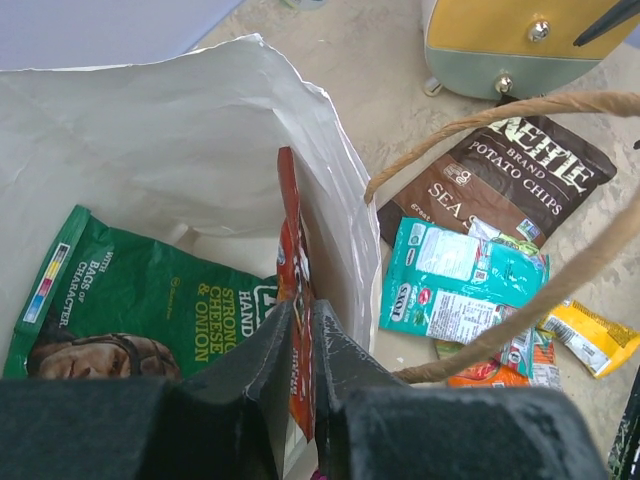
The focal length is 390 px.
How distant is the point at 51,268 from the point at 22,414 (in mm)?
302

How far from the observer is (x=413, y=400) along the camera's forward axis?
3.2cm

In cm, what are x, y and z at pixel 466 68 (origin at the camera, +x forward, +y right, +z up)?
(48.5, 17.8, 22.0)

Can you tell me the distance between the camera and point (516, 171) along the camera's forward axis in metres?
0.480

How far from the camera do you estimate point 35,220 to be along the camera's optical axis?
261 millimetres

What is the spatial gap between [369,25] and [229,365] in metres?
0.641

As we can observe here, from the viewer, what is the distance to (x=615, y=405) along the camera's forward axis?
0.415 meters

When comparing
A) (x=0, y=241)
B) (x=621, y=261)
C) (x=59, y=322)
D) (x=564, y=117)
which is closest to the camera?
(x=0, y=241)

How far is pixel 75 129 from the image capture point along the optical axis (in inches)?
9.39

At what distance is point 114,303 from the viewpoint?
317 mm

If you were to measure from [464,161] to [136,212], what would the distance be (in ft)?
1.269

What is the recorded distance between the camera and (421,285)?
42.9cm

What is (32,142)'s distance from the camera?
9.06 inches

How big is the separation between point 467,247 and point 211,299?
0.281 m

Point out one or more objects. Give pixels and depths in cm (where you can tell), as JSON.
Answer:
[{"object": "green chip bag", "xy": [151, 290], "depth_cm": 34.0}, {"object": "red packet", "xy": [288, 231]}, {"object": "twisted handle", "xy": [481, 117]}]

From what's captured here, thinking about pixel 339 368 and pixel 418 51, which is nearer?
pixel 339 368

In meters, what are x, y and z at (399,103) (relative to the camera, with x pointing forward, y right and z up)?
(0.550, 0.106, 0.198)

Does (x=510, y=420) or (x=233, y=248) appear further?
(x=233, y=248)
